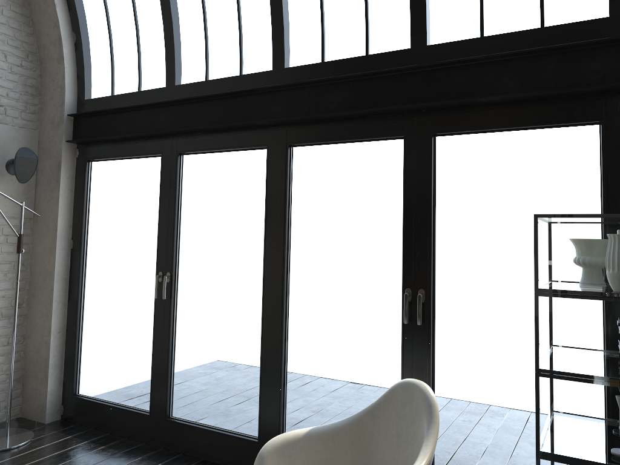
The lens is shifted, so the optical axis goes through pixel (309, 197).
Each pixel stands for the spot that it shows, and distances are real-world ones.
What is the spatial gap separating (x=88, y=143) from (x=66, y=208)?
60 centimetres

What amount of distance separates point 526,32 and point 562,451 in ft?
6.99

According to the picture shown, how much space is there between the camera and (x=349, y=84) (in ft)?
11.3

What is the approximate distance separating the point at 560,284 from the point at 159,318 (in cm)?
297

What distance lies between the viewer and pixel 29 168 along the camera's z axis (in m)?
4.46

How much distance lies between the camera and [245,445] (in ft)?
12.0

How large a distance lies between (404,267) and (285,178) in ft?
3.36

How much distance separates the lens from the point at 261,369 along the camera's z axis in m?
3.65

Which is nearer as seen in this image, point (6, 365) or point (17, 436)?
point (17, 436)

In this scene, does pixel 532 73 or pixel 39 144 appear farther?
pixel 39 144

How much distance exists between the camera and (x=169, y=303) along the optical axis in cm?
410

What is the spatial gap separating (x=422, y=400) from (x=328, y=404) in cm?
303

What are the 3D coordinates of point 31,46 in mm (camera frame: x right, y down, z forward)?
(-2493, -1348, 4791)

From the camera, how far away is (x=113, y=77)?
463 cm

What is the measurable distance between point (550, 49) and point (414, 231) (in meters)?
1.24

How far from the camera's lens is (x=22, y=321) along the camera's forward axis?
467 centimetres

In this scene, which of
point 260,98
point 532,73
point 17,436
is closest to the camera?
point 532,73

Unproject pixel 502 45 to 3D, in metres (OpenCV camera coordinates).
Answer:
(1.09, -0.86, 3.03)

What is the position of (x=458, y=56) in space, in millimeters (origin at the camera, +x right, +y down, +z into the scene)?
(875, -834, 3153)

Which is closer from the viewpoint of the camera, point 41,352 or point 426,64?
point 426,64

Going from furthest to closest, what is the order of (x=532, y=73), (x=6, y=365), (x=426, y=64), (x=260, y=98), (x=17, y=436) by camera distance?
(x=6, y=365)
(x=17, y=436)
(x=260, y=98)
(x=426, y=64)
(x=532, y=73)

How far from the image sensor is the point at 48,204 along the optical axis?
15.4 ft

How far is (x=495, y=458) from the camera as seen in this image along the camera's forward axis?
401 centimetres
